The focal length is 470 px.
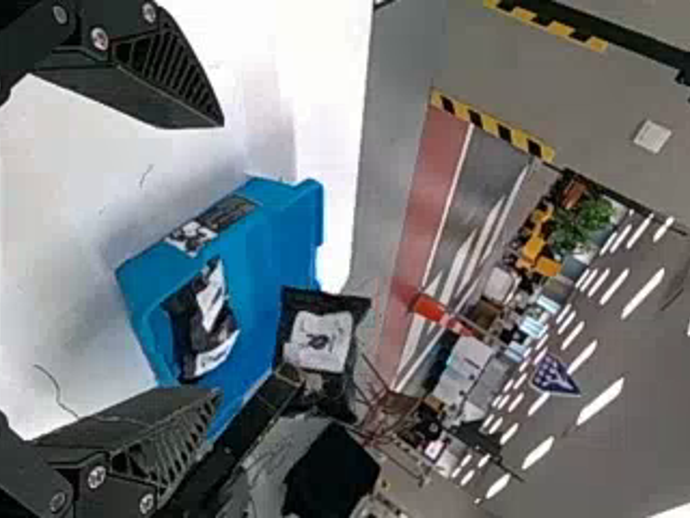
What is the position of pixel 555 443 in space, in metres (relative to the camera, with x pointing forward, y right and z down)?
(5.917, 2.779, 2.446)

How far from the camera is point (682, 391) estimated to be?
3865mm

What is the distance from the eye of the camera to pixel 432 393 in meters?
7.748

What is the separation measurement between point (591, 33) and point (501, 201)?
5049 mm

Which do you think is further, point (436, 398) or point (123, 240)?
point (436, 398)

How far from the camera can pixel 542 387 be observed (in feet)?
14.374

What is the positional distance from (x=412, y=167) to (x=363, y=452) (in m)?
2.844

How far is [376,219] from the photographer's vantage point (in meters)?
3.024

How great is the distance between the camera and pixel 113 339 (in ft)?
1.615

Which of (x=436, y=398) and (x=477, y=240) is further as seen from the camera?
(x=436, y=398)

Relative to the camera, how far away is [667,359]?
4.442 metres

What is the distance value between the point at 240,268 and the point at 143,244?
17.0cm

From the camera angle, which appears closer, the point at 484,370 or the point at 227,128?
the point at 227,128

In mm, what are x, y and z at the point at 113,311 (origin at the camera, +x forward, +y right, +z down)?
(472, -223, 51)

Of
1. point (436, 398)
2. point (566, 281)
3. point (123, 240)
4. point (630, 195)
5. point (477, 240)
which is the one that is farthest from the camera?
point (566, 281)

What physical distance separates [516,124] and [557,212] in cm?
773.6

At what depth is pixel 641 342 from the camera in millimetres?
5237

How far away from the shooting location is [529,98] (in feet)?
7.561

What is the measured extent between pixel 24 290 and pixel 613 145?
2.439 m

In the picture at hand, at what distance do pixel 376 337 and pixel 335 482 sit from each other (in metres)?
1.371

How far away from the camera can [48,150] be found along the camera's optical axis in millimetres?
340

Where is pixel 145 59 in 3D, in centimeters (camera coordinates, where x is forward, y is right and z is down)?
(14.2, -5.8, -5.9)

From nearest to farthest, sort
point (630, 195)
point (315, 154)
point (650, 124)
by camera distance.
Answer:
point (315, 154) → point (650, 124) → point (630, 195)
